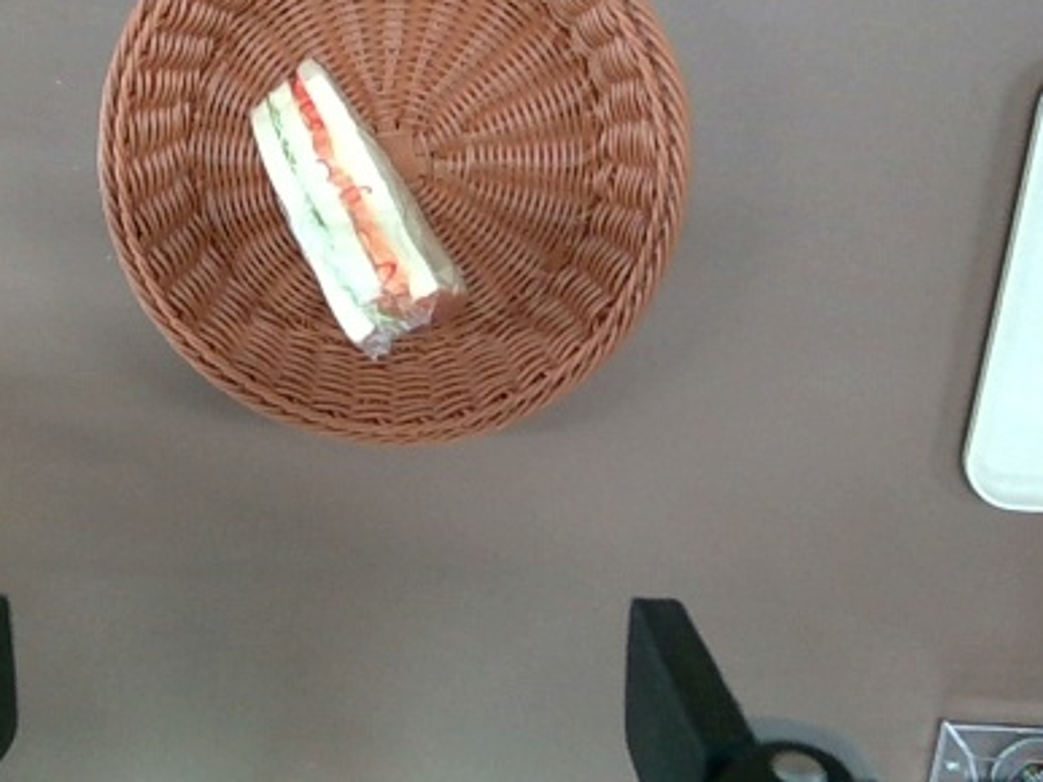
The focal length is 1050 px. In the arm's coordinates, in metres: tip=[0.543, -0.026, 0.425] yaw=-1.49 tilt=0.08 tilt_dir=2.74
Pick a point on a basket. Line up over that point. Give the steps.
Basket: at (561, 74)
Spot straight below the gripper: (401, 225)
Error right in the picture ≈ 0.081 m
Error up in the picture ≈ 0.063 m
Picture right, in the arm's axes = (cos(yaw), sin(yaw)) = (cos(-1.49), sin(-1.49)) = (0.081, -0.997)
Picture up, in the arm's axes = (-sin(yaw), cos(yaw)) = (0.997, 0.081)
Move = error right × picture right + error up × picture up = 0.081 × (0.081, -0.997) + 0.063 × (0.997, 0.081) = (0.069, -0.076) m
New position = tip + move = (0.543, -0.026) + (0.069, -0.076) = (0.612, -0.102) m
Length of the move = √(0.069² + (-0.076)²) = 0.103 m
Lined up before the move (within 0.02 m)? 0.103 ≥ 0.02, so no
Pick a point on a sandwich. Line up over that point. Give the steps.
Sandwich: at (357, 211)
Spot straight below the gripper: (401, 225)
Error right in the picture ≈ -0.022 m
Error up in the picture ≈ 0.005 m
Picture right, in the arm's axes = (cos(yaw), sin(yaw)) = (cos(-1.49), sin(-1.49)) = (0.081, -0.997)
Picture up, in the arm's axes = (-sin(yaw), cos(yaw)) = (0.997, 0.081)
Move = error right × picture right + error up × picture up = -0.022 × (0.081, -0.997) + 0.005 × (0.997, 0.081) = (0.003, 0.022) m
New position = tip + move = (0.543, -0.026) + (0.003, 0.022) = (0.546, -0.004) m
Length of the move = √(0.003² + 0.022²) = 0.022 m
Lined up before the move (within 0.02 m)? 0.022 ≥ 0.02, so no
